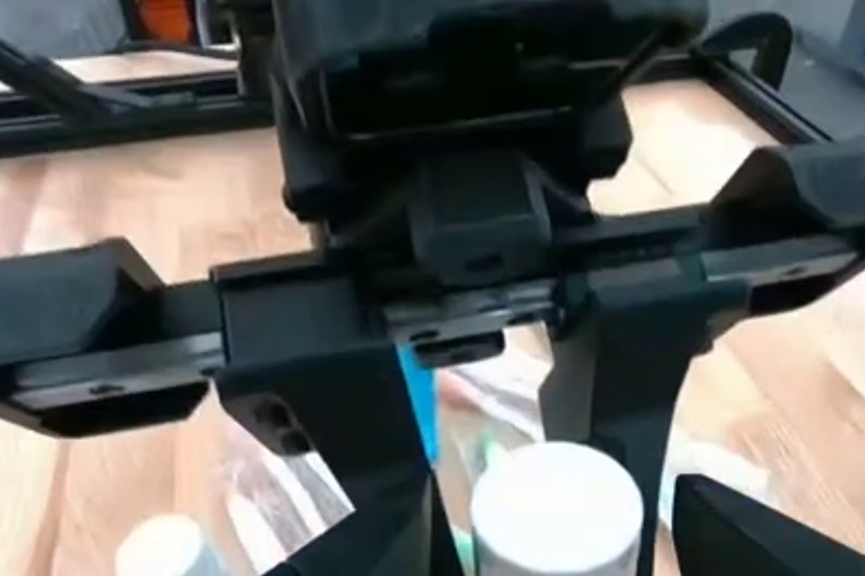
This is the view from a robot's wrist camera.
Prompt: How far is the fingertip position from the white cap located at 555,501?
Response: 0.012 m.

